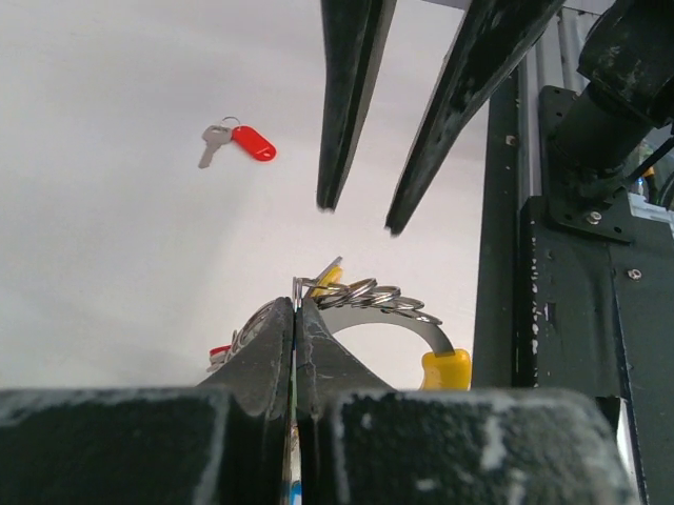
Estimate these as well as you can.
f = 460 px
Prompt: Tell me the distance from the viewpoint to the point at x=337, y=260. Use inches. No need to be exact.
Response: around 13 in

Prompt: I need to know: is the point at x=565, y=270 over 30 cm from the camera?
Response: yes

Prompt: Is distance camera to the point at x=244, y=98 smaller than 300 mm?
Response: no

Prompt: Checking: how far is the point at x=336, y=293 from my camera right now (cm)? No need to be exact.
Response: around 15 cm

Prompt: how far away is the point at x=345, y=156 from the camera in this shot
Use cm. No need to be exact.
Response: around 12 cm

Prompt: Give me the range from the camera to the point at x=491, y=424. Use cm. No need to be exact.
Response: around 3 cm

